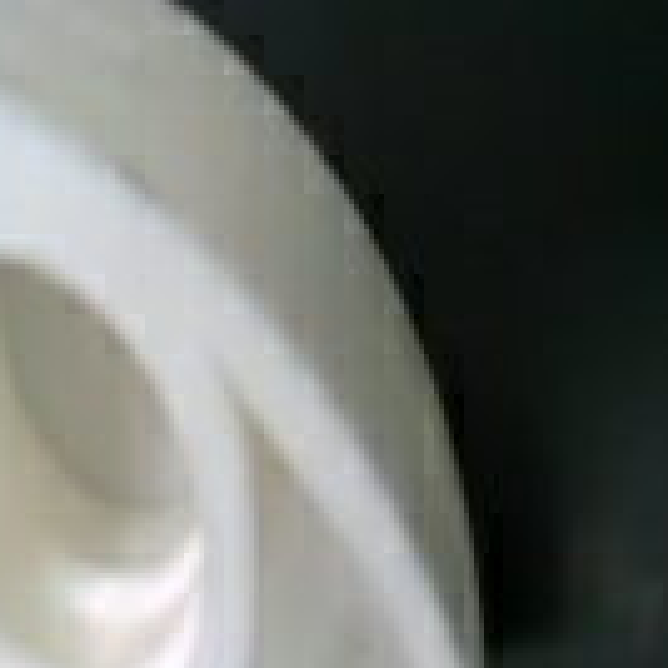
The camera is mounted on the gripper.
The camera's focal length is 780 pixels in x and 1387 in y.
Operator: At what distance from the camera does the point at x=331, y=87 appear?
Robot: 0.082 m.
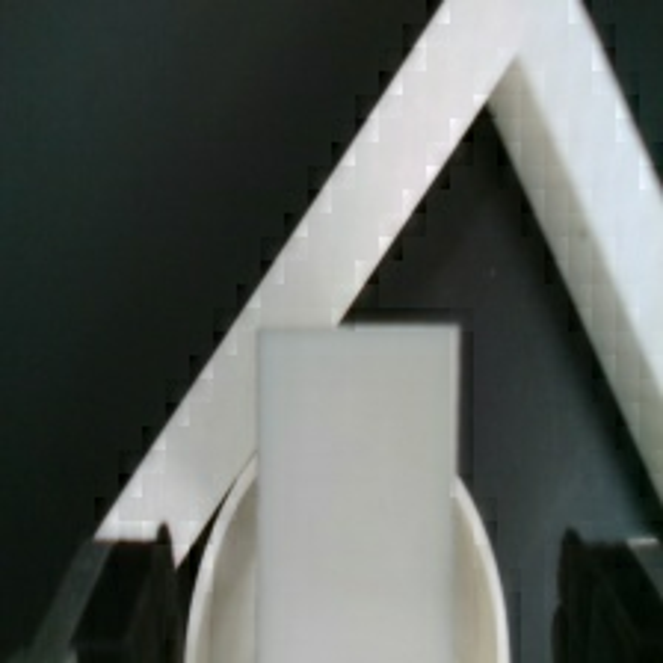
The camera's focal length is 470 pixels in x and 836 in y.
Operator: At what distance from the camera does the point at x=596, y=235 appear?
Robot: 0.140 m.
